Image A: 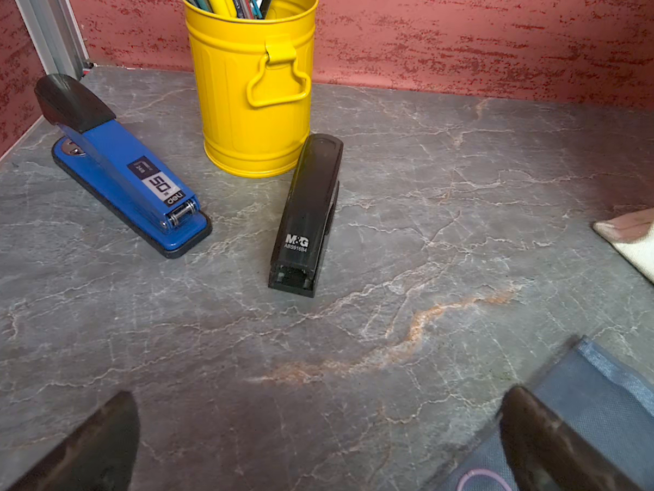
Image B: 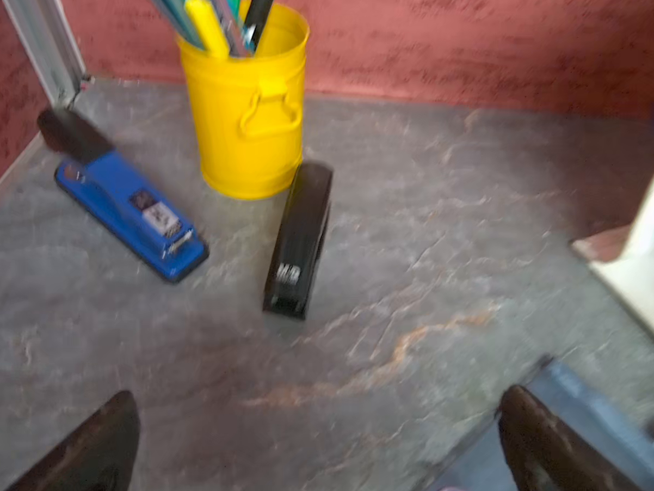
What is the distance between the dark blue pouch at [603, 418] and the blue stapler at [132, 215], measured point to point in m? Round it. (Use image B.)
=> 0.31 m
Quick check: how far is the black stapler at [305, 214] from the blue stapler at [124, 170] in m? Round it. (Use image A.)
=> 0.12 m
